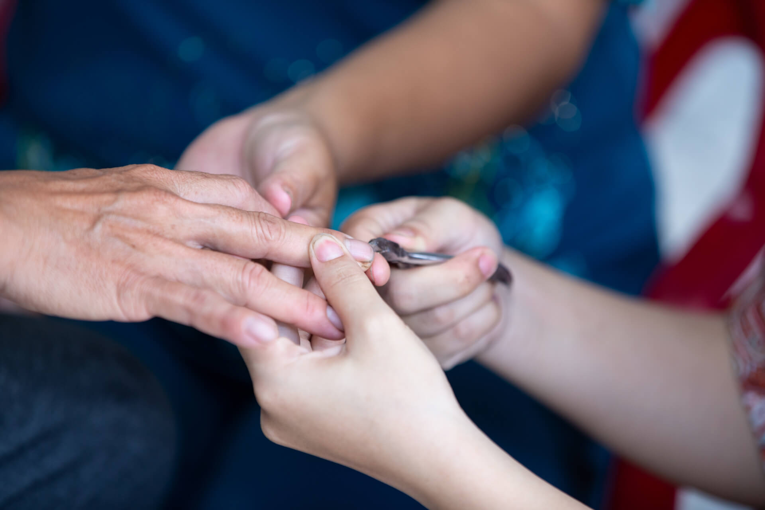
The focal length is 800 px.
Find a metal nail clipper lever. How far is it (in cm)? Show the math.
Position in the image: (424, 258)
Endpoints: (369, 243), (512, 277)
Apparent size = sqrt((512 - 369)^2 + (277 - 243)^2) = 147 px
True size ≈ 6.3 cm
Distance = focal length * true size / apparent size = 800 * 6.3 / 147 = 34.3 cm
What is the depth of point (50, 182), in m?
0.304
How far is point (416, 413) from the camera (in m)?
0.279
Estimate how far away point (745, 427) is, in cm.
40.1
